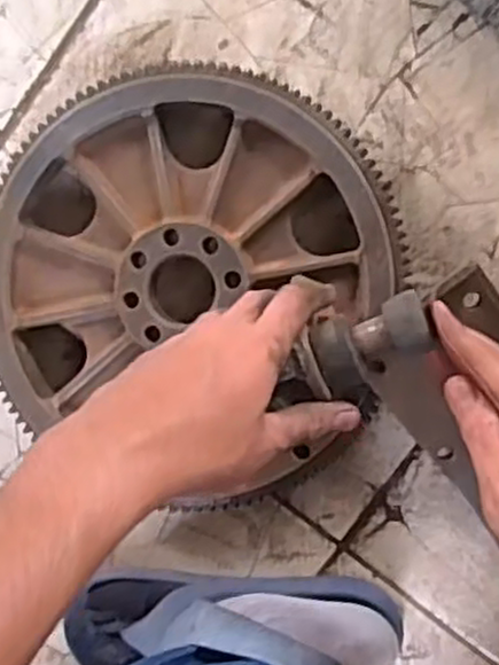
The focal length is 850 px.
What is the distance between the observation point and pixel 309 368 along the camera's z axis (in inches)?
15.60

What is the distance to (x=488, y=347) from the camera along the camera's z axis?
39.2 centimetres

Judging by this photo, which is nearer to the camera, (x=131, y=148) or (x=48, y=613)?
(x=48, y=613)

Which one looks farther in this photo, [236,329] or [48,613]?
[236,329]

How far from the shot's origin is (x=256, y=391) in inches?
14.46

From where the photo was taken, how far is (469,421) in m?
0.377

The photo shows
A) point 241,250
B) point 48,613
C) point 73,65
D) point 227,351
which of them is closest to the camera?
point 48,613

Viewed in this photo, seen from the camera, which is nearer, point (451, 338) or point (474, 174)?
point (451, 338)

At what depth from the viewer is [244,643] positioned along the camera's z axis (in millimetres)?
487

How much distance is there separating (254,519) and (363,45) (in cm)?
36.8

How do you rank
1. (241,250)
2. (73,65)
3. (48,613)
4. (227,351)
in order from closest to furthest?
(48,613)
(227,351)
(241,250)
(73,65)

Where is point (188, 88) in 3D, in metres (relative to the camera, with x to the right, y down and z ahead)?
(-0.042, -0.170, 0.597)

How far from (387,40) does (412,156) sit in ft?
0.285

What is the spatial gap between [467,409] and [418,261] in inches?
10.34

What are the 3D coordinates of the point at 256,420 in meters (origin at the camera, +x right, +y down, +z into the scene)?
(0.003, 0.038, 0.368)

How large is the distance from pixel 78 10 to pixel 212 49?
0.113m

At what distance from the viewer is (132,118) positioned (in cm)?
61.3

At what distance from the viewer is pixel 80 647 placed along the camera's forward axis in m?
0.658

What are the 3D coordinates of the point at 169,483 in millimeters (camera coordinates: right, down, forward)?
(-31, 59, 334)

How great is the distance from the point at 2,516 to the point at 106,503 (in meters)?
0.035

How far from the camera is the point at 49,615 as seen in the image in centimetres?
28.9

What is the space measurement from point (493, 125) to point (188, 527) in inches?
15.03

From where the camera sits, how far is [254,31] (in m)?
0.636
